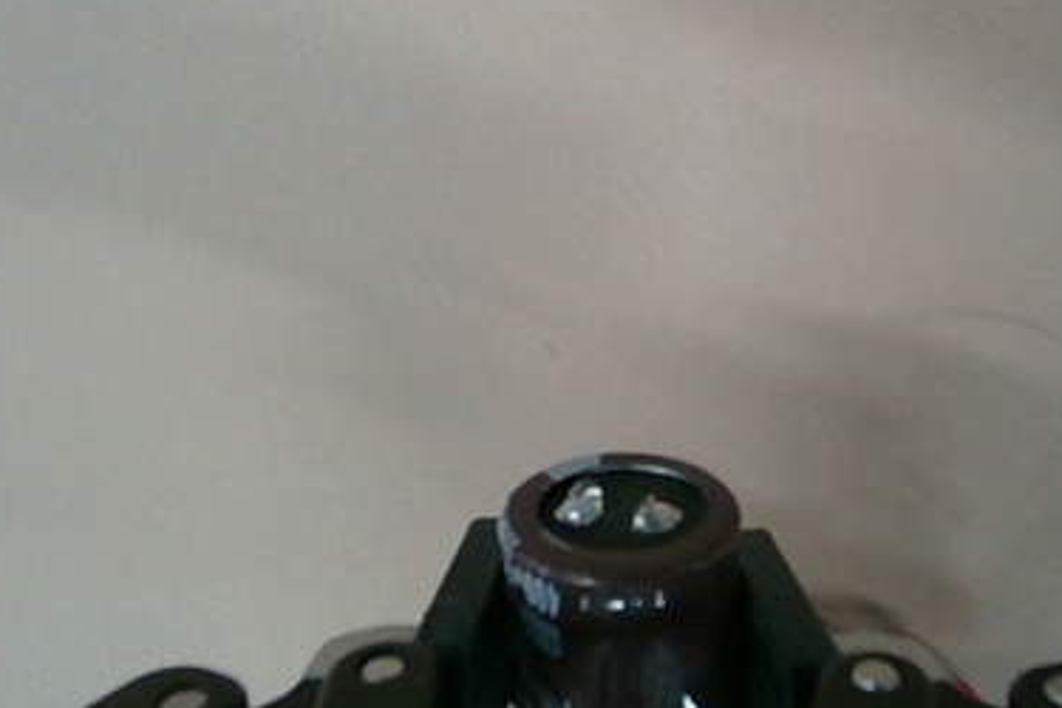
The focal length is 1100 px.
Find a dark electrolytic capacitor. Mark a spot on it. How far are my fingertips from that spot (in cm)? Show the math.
Where the fingertips would meet: pixel (625, 619), depth ≈ 16.4 cm
Dark electrolytic capacitor: pixel (618, 545), depth ≈ 13.3 cm
Forward = object depth - fingertip depth = 13.3 - 16.4 = -3.1 cm
Right of the fingertips ≈ 0.1 cm
Down from the fingertips ≈ -2.1 cm
Distance = √(forward² + right² + down²) = √((-3.1)² + 0.1² + (-2.1)²) = 3.7 cm
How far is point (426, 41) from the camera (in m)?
0.229
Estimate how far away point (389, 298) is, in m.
0.248
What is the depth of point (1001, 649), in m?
0.251
